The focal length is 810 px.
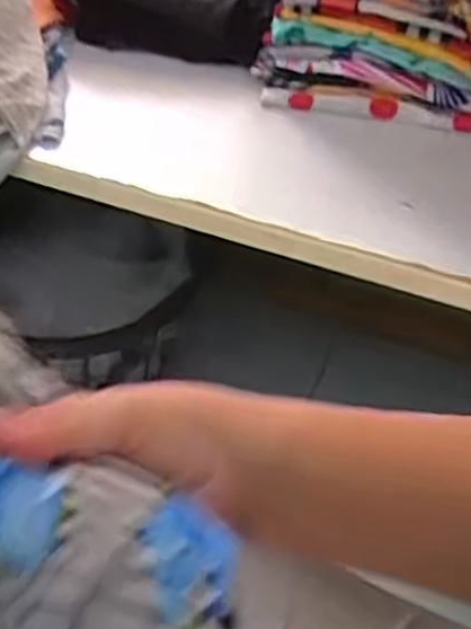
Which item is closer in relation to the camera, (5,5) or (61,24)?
(5,5)

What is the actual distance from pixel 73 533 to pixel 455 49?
0.46 meters

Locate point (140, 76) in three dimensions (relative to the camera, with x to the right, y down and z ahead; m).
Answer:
(-0.080, -0.200, 0.660)

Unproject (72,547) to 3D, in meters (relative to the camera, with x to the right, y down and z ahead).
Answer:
(-0.051, 0.073, 0.255)

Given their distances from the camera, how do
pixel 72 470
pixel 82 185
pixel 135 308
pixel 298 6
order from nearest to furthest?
pixel 72 470 → pixel 82 185 → pixel 298 6 → pixel 135 308

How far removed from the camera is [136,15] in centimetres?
66.1

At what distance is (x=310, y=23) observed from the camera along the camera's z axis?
24.03 inches

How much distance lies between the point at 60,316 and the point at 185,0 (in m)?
0.47

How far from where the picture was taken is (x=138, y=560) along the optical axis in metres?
0.27

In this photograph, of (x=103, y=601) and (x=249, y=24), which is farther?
(x=249, y=24)

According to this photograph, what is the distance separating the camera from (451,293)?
48.9 centimetres

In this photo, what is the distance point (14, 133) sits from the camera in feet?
1.82

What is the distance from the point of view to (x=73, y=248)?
97.8 centimetres

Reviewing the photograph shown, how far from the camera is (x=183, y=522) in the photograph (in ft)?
0.95

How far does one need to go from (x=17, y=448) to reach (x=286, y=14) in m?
0.46

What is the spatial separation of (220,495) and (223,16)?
46.3cm

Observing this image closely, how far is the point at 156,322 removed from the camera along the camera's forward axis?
3.350 feet

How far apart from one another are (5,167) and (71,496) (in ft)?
1.14

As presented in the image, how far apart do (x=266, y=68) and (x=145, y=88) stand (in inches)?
3.95

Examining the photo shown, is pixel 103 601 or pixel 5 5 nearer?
pixel 103 601

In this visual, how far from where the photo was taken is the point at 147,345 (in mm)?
1056

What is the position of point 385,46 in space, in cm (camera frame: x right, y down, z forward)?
(11.1, -19.8, 59.3)

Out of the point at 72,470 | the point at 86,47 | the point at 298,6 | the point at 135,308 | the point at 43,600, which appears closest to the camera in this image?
the point at 43,600
